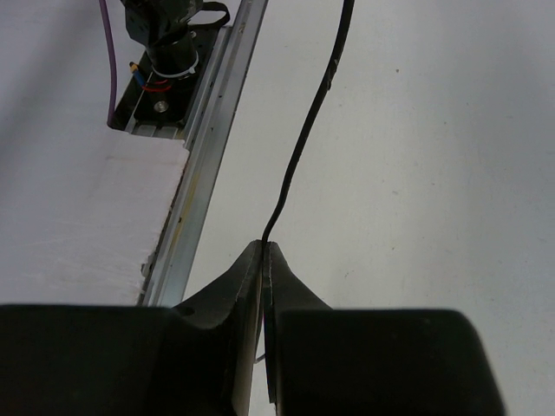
Tell me the distance from the viewpoint to point (273,280). (Unit: cm) Relative to the camera, point (273,280) sits at a depth of 10.0 centimetres.
Tell me the distance from the viewpoint to point (222,189). (Unit: cm) Relative to the camera, point (222,189) sits at a depth of 38.9 centimetres.
Tell me the distance from the viewpoint to point (204,272). (Unit: cm) Relative to the camera, point (204,272) sits at a depth of 34.1 centimetres.
Tell me the distance from the viewpoint to point (447,165). (Unit: cm) Relative to the camera, point (447,165) sits at a depth of 39.1 centimetres.
Tell me the distance from the viewpoint to point (390,259). (Unit: cm) Relative to the camera, point (390,259) sits at a depth of 34.0 centimetres.
